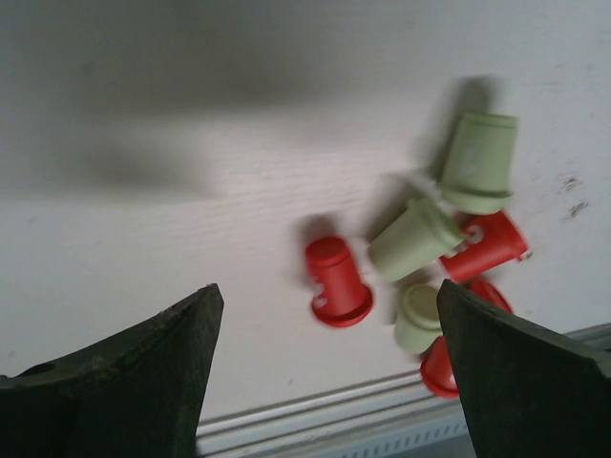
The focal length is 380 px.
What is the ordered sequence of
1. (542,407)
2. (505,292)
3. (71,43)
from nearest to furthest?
1. (542,407)
2. (71,43)
3. (505,292)

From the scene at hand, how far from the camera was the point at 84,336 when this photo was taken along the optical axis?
0.665 feet

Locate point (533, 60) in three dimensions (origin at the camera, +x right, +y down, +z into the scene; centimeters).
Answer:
(10.6, -8.0, 17.3)

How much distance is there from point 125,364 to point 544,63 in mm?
209

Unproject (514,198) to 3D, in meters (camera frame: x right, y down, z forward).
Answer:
(0.124, -0.019, 0.222)

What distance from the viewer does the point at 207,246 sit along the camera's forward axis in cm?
18.9

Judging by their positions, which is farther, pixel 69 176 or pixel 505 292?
pixel 505 292

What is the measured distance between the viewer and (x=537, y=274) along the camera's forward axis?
0.886 ft

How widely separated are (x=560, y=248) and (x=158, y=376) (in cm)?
27.4

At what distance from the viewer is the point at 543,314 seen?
0.303 metres

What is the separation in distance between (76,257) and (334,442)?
0.905ft

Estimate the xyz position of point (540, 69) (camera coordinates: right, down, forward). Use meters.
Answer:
(0.112, -0.077, 0.177)

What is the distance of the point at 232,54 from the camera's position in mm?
142

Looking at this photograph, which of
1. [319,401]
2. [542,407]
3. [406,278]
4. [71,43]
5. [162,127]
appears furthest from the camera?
[319,401]

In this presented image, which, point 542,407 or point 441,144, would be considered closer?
point 542,407

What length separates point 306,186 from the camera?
18.3 cm

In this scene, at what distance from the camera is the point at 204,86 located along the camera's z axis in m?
0.146

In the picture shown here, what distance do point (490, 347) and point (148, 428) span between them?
0.288 feet

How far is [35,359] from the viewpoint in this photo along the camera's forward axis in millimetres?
203

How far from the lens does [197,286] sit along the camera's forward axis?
0.202 meters

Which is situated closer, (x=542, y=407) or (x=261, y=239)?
(x=542, y=407)

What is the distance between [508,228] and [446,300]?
0.300ft

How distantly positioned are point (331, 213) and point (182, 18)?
0.109 metres
